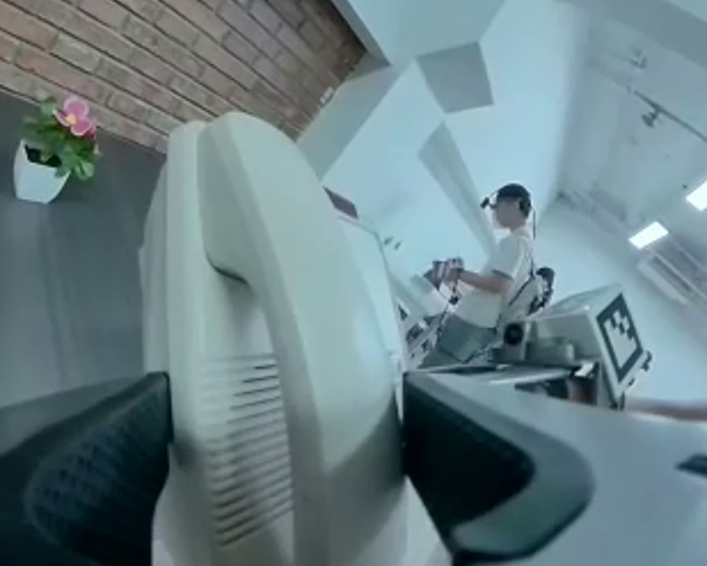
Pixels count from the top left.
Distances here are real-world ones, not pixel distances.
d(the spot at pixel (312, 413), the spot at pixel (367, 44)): 1.188 meters
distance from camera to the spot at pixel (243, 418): 0.088 meters
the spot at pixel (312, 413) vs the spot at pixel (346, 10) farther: the spot at pixel (346, 10)
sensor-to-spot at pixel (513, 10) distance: 0.903 meters
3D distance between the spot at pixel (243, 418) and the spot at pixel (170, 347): 0.027 meters
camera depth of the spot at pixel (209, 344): 0.084 meters
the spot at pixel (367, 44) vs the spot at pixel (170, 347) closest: the spot at pixel (170, 347)
